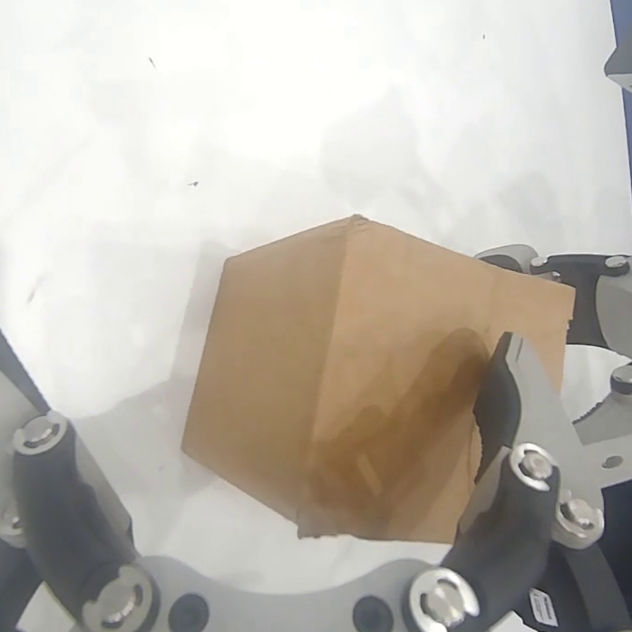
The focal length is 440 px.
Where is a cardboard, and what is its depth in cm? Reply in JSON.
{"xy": [350, 345], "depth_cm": 10.7}
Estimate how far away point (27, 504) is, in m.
0.068
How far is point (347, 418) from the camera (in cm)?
10.6
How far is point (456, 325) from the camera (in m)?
0.122
